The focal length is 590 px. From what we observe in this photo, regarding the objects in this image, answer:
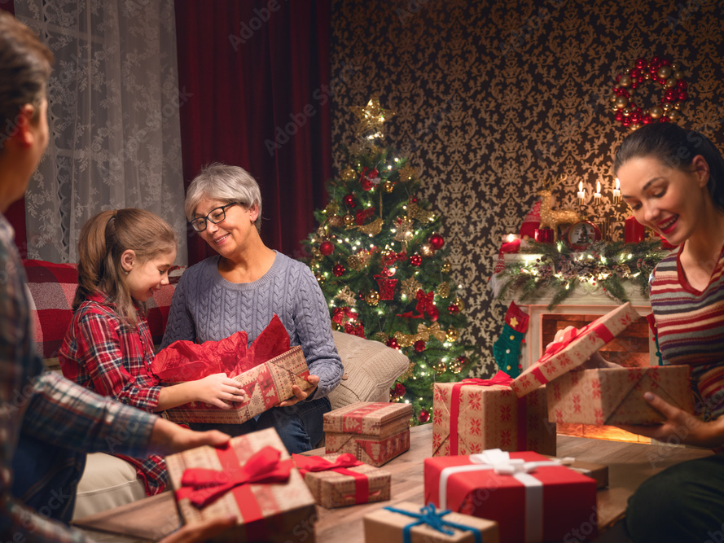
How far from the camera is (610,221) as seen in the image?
4329 millimetres

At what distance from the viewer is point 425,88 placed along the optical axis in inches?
200

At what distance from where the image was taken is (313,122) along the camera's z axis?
5.11 meters

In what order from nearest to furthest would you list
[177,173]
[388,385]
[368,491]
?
1. [368,491]
2. [388,385]
3. [177,173]

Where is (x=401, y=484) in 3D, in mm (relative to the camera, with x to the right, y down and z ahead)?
(103, 551, 1532)

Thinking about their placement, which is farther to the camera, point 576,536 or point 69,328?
point 69,328

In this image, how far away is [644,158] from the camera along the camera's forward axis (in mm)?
1548

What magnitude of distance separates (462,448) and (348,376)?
1120 millimetres

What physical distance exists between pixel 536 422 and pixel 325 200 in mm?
3635

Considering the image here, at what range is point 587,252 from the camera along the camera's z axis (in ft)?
12.3

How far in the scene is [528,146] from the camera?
4.61 m

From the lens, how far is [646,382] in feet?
4.48

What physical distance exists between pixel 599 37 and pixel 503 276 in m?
1.91

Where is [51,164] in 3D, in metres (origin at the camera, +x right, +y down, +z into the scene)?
(-1.60, -0.55, 3.05)

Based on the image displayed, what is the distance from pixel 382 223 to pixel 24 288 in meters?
3.23

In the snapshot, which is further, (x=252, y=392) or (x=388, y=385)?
(x=388, y=385)

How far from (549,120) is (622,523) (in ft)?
12.3

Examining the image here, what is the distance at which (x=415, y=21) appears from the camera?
5100 millimetres

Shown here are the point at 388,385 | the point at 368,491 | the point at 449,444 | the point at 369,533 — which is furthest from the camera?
the point at 388,385

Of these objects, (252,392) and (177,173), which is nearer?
(252,392)

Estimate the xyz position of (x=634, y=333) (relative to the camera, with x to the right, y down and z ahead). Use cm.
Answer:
(177, 40, 386)

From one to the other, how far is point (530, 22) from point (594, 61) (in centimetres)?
60

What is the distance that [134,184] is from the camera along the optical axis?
347 cm
